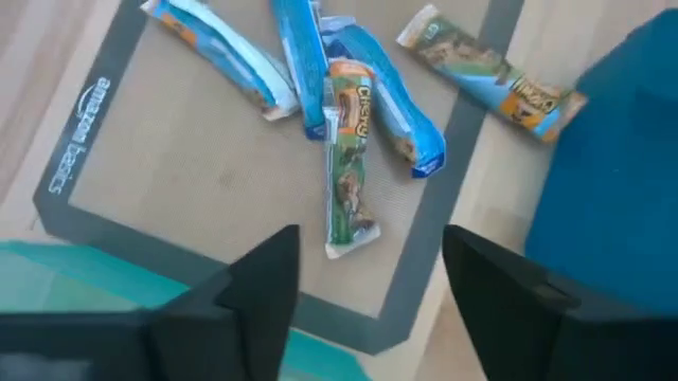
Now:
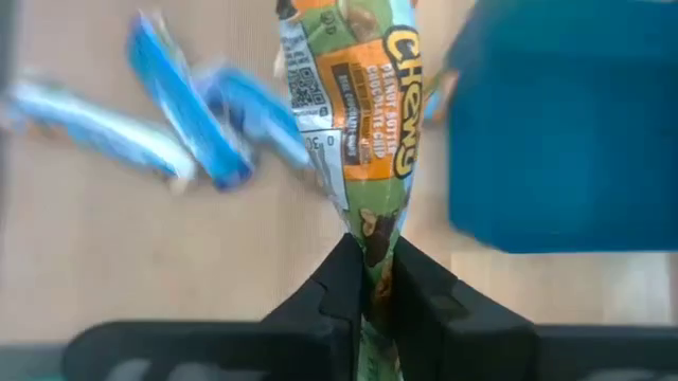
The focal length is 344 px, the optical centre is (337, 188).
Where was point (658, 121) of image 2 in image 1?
out of view
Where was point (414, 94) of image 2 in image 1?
moved
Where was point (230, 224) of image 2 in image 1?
[305, 175]
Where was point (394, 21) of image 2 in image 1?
moved
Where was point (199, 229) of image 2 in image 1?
[276, 169]
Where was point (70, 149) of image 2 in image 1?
[190, 59]
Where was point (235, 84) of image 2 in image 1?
[359, 41]
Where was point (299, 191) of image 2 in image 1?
[381, 166]
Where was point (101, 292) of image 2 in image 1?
[169, 195]
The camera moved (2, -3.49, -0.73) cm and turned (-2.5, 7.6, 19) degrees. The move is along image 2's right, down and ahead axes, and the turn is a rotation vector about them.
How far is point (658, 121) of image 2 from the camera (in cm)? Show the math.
Same point in image 1: out of view, so can't triangulate
Estimated depth ≈ 31.6 cm
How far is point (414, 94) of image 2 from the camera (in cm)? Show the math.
Same point in image 1: it moved, so can't triangulate
Estimated depth ≈ 7.7 cm
